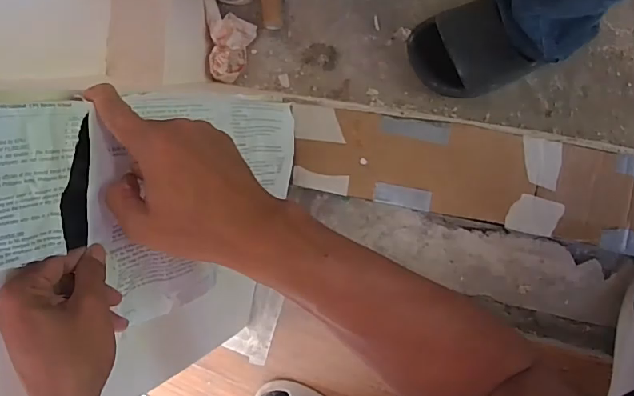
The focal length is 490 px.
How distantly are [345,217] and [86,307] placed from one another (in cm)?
42.0

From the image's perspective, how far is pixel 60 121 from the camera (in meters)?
0.277

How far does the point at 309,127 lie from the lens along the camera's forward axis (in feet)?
1.947

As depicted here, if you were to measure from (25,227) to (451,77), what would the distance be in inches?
21.38

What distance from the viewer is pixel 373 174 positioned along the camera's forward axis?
1.874ft

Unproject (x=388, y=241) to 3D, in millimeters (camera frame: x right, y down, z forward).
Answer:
(96, 56, 643)

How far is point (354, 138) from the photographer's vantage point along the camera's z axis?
22.64 inches

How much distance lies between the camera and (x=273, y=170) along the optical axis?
57.5cm

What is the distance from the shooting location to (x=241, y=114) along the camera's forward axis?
0.489 meters

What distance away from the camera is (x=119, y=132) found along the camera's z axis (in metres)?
0.291

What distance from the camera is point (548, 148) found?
49.2 cm

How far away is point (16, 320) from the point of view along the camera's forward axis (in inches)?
9.85

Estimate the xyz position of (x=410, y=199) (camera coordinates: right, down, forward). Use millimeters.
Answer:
(110, 2, 566)

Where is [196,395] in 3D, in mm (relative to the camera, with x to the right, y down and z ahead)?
(-180, 322, 735)
